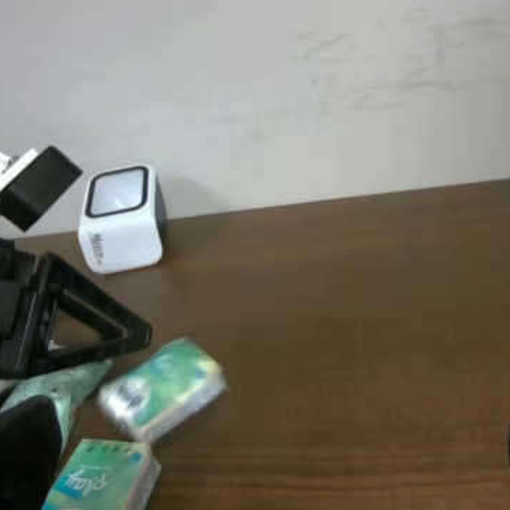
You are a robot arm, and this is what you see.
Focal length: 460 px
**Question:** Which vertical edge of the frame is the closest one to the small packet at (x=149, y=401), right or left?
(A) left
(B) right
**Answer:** A

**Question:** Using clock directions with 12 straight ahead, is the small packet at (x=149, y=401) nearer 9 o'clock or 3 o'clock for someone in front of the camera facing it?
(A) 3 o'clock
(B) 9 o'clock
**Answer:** A

